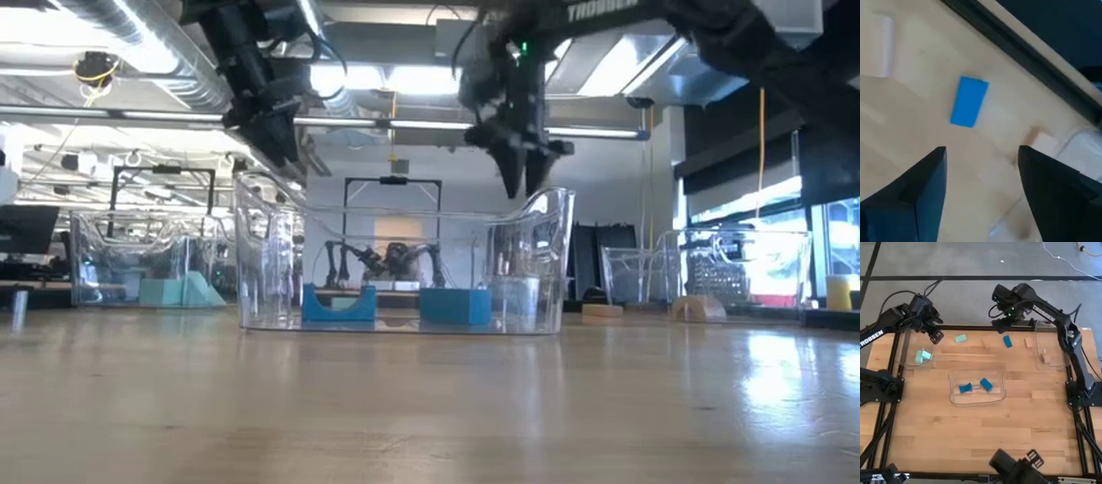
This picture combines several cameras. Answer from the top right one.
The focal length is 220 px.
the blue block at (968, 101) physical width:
32 mm
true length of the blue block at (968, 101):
63 mm
